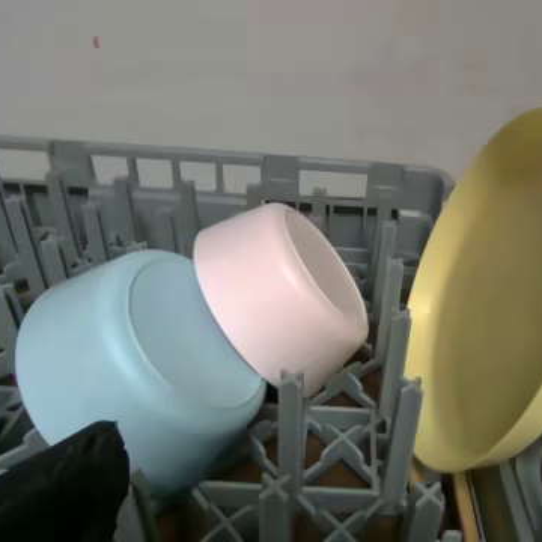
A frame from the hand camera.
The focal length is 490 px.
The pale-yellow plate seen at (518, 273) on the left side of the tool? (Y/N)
N.
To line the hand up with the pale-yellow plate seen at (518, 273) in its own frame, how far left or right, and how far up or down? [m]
0.093 to the right and 0.044 down
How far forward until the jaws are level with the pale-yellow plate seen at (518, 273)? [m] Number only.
0.165
